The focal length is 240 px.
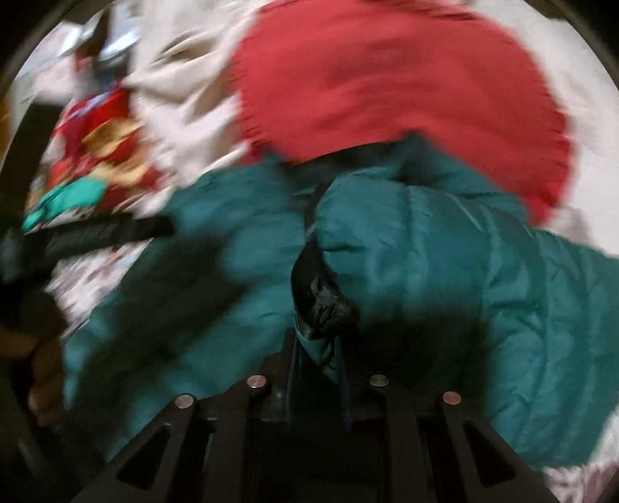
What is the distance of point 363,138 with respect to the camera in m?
0.20

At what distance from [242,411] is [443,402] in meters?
0.06

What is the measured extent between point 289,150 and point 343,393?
250mm

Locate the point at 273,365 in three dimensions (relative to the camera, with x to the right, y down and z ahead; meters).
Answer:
(-0.014, 0.034, 0.083)

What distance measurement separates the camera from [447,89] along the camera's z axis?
141 mm

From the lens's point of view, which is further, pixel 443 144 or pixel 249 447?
pixel 443 144

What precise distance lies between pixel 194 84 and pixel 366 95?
14.39 inches

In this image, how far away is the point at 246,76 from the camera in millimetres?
215

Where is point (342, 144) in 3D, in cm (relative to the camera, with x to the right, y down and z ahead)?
(3.0, -12.8, 21.0)

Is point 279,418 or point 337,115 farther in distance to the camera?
point 337,115

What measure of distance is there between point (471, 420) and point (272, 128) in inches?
11.72

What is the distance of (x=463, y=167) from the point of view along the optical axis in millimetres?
161

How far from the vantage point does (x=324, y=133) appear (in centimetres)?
21.2

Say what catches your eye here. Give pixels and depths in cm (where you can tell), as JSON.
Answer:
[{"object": "jacket", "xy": [445, 271]}, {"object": "cushion", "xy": [386, 77], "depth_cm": 15.6}]

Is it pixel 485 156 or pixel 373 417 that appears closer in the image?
pixel 373 417

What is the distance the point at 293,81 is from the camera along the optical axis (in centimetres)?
19.3

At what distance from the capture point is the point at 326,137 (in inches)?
8.41

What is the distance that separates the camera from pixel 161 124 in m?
0.38
